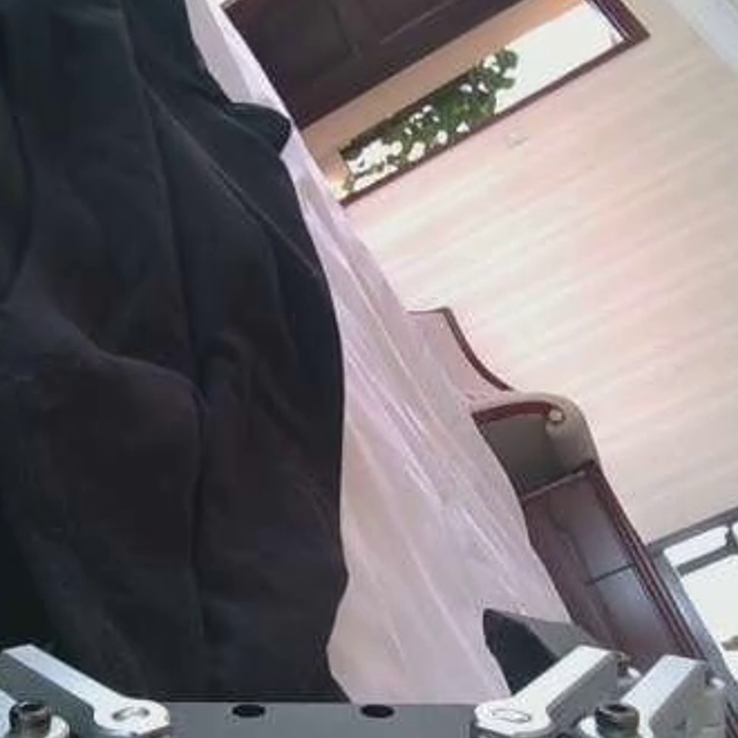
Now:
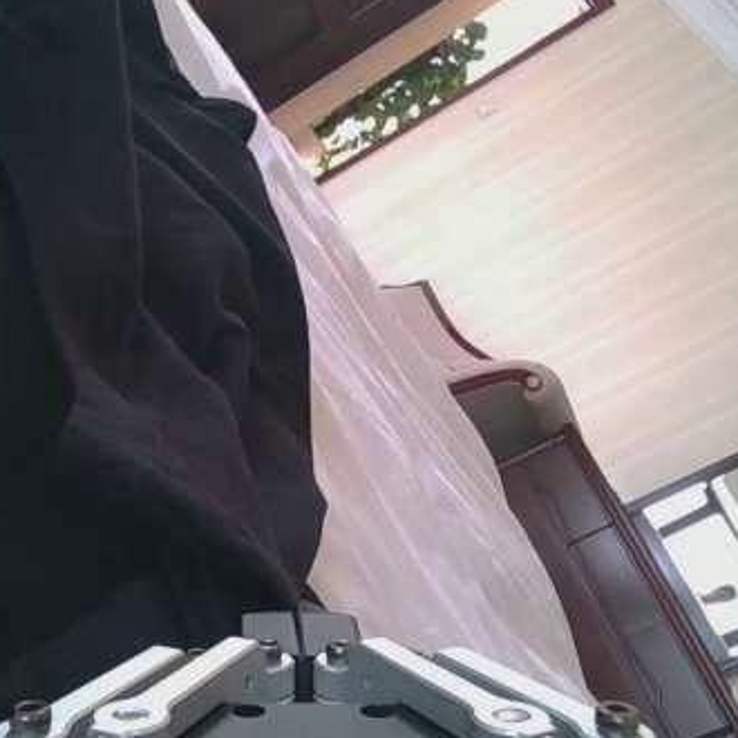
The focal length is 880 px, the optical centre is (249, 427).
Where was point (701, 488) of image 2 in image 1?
[722, 531]
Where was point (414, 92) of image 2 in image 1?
[442, 118]
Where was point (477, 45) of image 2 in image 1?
[507, 74]
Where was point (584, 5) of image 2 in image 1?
[618, 37]
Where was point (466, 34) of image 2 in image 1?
[497, 62]
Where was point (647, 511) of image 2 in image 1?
[667, 552]
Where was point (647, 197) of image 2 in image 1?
[676, 232]
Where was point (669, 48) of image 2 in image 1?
[704, 82]
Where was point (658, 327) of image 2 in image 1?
[684, 364]
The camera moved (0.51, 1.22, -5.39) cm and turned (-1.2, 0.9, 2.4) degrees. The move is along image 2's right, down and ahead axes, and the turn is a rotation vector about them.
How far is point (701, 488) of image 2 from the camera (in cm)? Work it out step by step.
Same point in image 1: (722, 531)
Lens distortion: small
With the camera's turn undone = (722, 531) rotated by (1.2, -0.9, -2.4) degrees = (707, 492)
Disparity in x = 707 - 701 = 6 px, too small to triangulate
Depth by eye ~ 330.9 cm
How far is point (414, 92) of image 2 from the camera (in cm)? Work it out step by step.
Same point in image 1: (442, 118)
Lens distortion: small
With the camera's turn undone = (442, 118) rotated by (1.2, -0.9, -2.4) degrees = (415, 91)
Disparity in x = 415 - 414 = 1 px, too small to triangulate
Depth by eye ~ 504.8 cm
